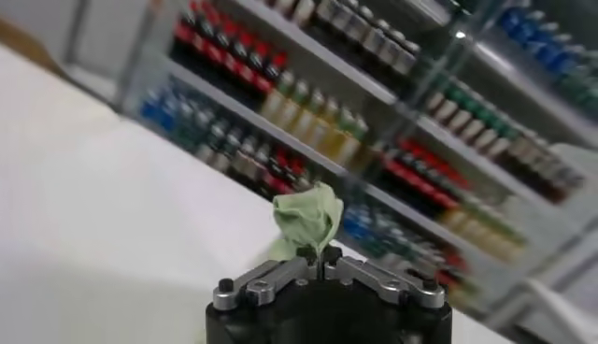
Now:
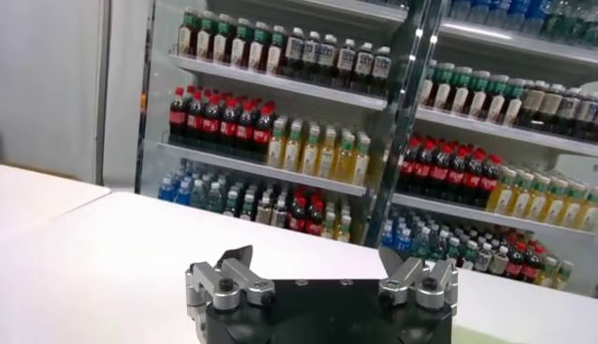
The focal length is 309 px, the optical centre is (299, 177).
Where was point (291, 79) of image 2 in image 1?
[315, 39]
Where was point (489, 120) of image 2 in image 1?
[474, 148]
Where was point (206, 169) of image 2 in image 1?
[197, 96]
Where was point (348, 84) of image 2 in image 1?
[366, 66]
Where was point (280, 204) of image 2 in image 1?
[262, 157]
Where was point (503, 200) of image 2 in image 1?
[455, 220]
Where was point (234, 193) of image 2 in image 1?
[219, 130]
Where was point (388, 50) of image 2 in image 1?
[416, 48]
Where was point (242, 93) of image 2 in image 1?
[256, 30]
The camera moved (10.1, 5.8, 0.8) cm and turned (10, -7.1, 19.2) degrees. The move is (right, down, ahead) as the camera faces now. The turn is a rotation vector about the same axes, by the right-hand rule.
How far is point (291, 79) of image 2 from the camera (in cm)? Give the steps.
In image 1: (315, 39)
Lens distortion: small
Corrected for the turn = (315, 39) rotated by (-10, 7.1, -19.2) degrees = (316, 94)
Parallax in x = 316 - 291 = 25 px
Pixels from centre = 316 - 299 = 17 px
Depth = (focal length * move right - pixels from centre * move ahead) / parallax = (309 * 10.1 - 17 * 0.8) / 25 = (3120.9 - 13.6) / 25 = 3107.3 / 25 = 124.3 cm
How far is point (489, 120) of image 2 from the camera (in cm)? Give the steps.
In image 1: (474, 148)
Lens distortion: small
Corrected for the turn = (474, 148) rotated by (-10, 7.1, -19.2) degrees = (512, 135)
Parallax in x = 512 - 489 = 23 px
Pixels from centre = 512 - 299 = 213 px
Depth = (focal length * move right - pixels from centre * move ahead) / parallax = (309 * 10.1 - 213 * 0.8) / 23 = (3120.9 - 170.4) / 23 = 2950.5 / 23 = 128.3 cm
